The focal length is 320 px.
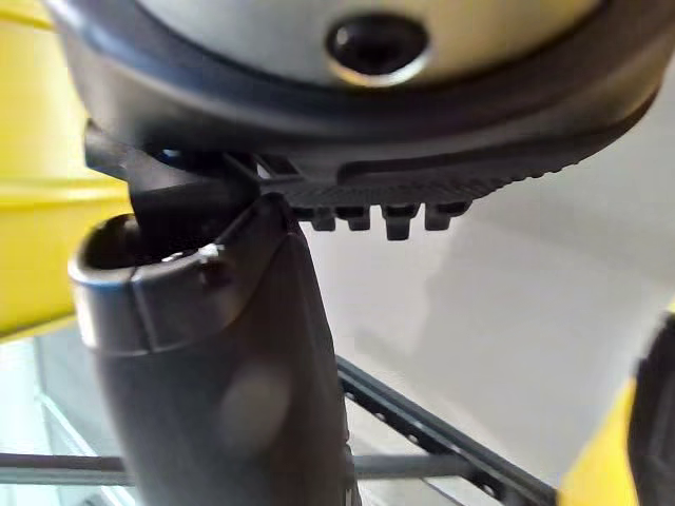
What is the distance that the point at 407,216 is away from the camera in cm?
10.8

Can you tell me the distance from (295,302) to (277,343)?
1.0 centimetres

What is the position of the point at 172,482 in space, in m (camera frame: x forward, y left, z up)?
(0.062, 0.034, -0.044)

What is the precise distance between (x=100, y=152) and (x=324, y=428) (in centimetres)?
8.1

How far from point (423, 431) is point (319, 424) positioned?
1.459ft

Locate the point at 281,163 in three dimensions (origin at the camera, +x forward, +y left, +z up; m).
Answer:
(0.062, 0.013, 0.019)

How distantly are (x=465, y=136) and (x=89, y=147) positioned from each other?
0.075 metres

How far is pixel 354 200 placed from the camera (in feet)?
0.281

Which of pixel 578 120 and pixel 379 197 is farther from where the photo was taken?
pixel 379 197

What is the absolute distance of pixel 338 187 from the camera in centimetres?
7.5

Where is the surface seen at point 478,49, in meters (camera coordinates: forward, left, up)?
(0.045, -0.019, 0.030)

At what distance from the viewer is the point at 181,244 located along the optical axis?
0.065m

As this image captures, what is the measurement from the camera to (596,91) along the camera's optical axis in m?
0.049

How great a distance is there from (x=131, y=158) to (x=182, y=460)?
0.059 metres

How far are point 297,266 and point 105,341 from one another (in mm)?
37

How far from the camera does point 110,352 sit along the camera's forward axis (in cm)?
5.2

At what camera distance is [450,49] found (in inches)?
1.78

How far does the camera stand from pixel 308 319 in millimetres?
75

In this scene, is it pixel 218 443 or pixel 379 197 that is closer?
pixel 218 443

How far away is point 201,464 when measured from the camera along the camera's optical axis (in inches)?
2.40
